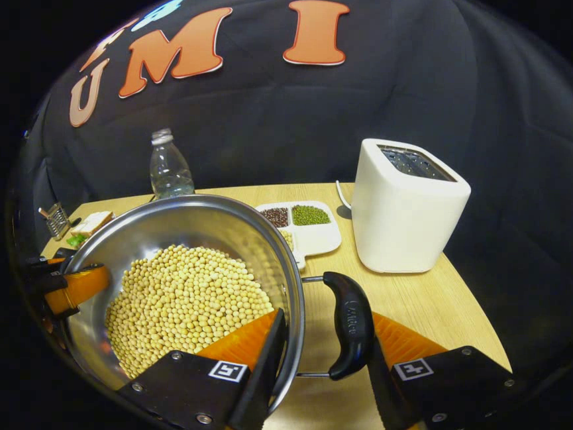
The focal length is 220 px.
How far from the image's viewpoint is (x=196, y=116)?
50.3cm

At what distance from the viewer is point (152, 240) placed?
0.227m

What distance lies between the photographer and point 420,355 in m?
0.060

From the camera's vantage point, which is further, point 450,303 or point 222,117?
point 222,117

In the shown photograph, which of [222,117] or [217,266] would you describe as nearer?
[217,266]

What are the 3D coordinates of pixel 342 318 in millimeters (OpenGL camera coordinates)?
(30, -66, -104)

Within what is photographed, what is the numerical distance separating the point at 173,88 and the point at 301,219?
21.71 inches

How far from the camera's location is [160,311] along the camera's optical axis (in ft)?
0.551

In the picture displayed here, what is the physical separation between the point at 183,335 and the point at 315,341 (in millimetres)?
139

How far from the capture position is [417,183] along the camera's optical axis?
0.626ft

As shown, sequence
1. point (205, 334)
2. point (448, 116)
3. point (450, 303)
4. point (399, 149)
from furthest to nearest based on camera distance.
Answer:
point (448, 116) → point (399, 149) → point (450, 303) → point (205, 334)

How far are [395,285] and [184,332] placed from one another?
0.869ft

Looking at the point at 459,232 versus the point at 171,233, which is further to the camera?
the point at 459,232

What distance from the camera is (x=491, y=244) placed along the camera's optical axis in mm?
415

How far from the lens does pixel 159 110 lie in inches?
18.48

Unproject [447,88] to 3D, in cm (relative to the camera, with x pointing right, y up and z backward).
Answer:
(46.0, 45.1, -38.8)

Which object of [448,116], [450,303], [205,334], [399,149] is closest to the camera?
[205,334]

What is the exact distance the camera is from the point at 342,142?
1.885 ft

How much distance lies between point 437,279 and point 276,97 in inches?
23.15

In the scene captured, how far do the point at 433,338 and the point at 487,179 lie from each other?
576mm

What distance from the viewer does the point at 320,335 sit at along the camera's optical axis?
0.198 m

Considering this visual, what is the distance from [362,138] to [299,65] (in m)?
0.309

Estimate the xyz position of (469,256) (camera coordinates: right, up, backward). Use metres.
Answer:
(0.592, -0.154, -0.488)
